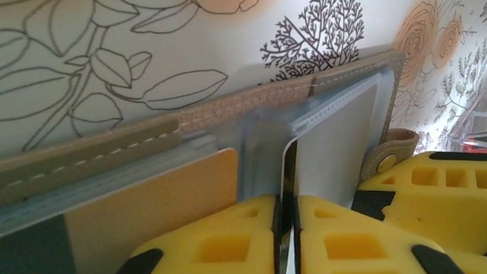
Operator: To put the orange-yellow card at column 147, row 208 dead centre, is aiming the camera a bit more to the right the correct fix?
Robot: no
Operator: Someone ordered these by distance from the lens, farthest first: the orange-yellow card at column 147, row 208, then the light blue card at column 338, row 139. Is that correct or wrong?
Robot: wrong
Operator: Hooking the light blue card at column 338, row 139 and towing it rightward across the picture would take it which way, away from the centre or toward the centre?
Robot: away from the centre
